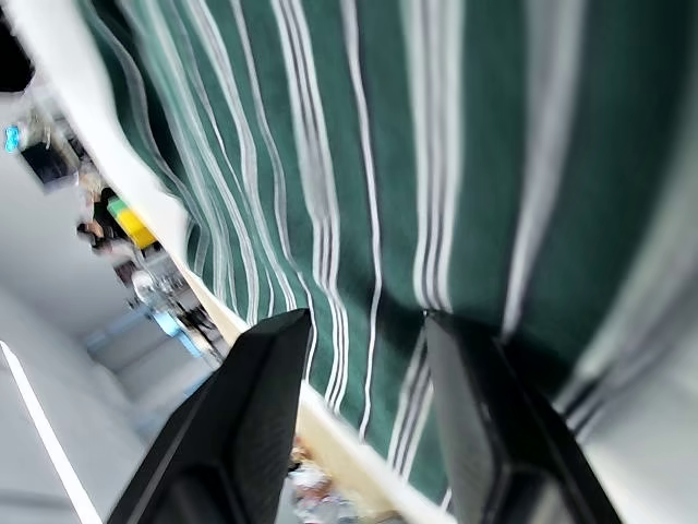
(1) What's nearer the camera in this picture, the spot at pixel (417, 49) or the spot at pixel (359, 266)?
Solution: The spot at pixel (417, 49) is closer to the camera.
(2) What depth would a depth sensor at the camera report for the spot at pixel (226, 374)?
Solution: About 6.7 cm.
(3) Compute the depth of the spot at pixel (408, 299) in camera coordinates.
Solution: Estimated at 9.9 cm.
